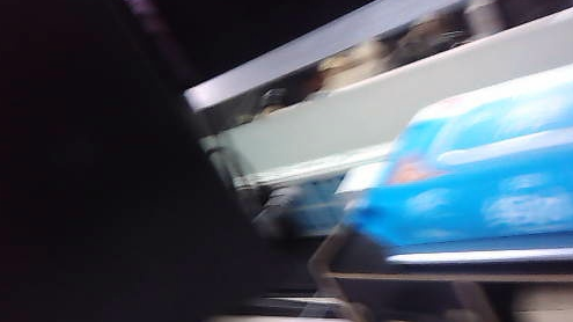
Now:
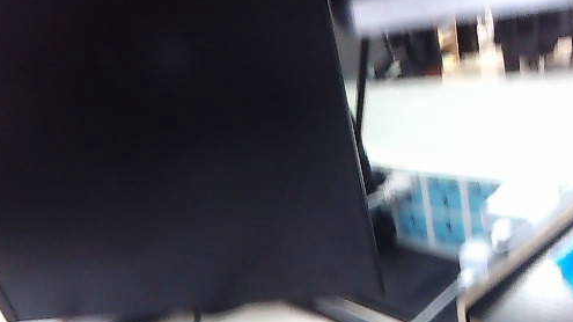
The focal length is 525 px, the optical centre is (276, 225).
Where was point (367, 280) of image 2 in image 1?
[276, 274]
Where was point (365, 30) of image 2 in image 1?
[207, 107]
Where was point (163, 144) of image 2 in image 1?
[93, 226]
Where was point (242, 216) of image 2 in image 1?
[169, 258]
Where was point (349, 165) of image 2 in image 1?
[231, 198]
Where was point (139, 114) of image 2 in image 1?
[67, 210]
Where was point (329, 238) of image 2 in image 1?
[238, 253]
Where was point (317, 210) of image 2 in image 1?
[222, 236]
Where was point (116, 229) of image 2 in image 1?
[77, 302]
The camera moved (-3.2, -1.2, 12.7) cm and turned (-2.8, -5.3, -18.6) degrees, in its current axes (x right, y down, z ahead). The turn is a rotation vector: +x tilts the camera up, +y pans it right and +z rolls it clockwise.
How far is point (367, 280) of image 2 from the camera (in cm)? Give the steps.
In image 1: (276, 274)
Lens distortion: small
Without the rotation = (276, 274) rotated by (2.8, 5.3, 18.6) degrees = (312, 254)
Parallax in x = 312 - 367 = -55 px
Pixels from centre = 312 - 276 = 36 px
Depth = (focal length × move right - pixels from centre × move ahead) / parallax = (525 × (-3.2) - 36 × 12.7) / (-55) = (-1680 - 457.2) / (-55) = -2137.2 / (-55) = 38.9 cm
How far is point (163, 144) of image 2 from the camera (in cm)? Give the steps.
In image 1: (93, 226)
Lens distortion: small
Without the rotation = (93, 226) rotated by (2.8, 5.3, 18.6) degrees = (158, 152)
Parallax in y = 152 - 144 = 8 px, too small to triangulate
Estimated depth ≈ 37.7 cm
